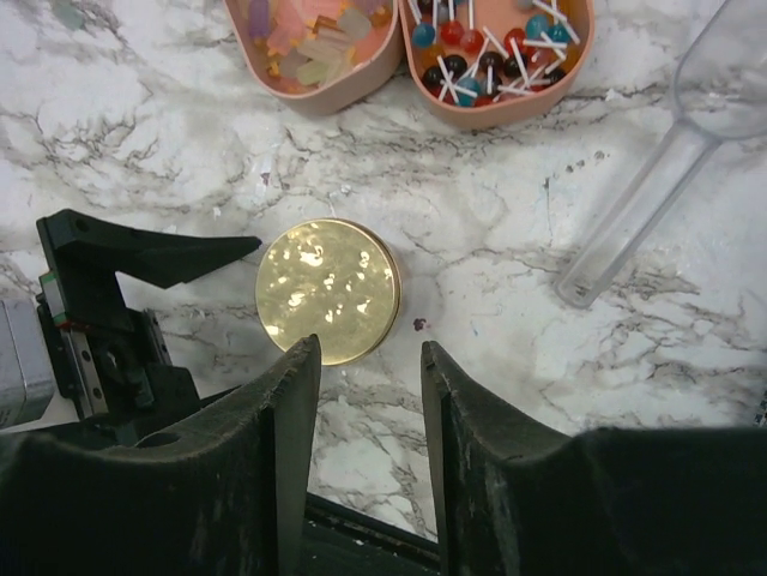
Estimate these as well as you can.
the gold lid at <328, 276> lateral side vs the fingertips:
left
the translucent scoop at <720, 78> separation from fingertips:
28.2 cm
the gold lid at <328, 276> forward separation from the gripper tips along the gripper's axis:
9.4 cm
